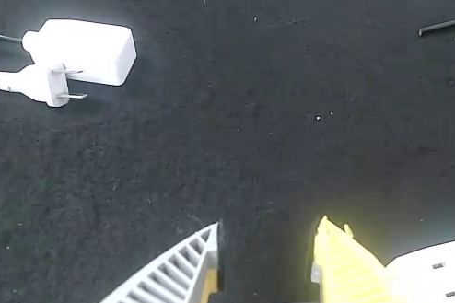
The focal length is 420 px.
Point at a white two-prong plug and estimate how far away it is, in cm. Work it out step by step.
Position in the image: (44, 84)
Edge pixels: (38, 64), (38, 100)
Size in the image = 100 − 64 = 36 px
True size ≈ 1.9 cm
Depth = focal length × true size / size in the image = 420 × 1.9 / 36 = 22.2 cm
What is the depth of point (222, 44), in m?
0.259
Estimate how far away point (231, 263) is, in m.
0.183
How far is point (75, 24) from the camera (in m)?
0.233
